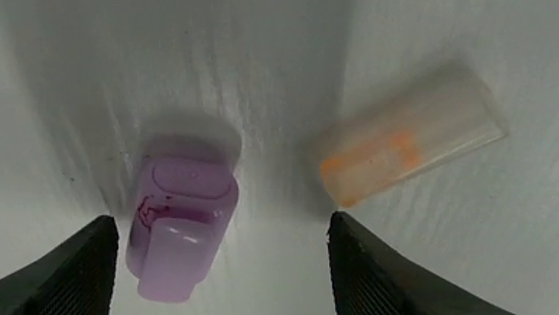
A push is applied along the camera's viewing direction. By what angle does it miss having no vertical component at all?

About 40°.

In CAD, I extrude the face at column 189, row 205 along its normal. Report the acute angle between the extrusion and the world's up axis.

About 55°.

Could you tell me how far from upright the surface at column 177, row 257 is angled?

About 84°.

